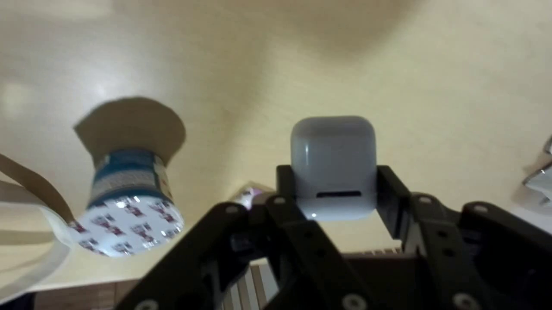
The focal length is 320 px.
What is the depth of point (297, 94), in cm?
37.3
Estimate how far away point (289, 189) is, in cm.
13.9
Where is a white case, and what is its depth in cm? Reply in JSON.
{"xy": [333, 159], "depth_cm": 15.5}
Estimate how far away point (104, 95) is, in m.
0.294
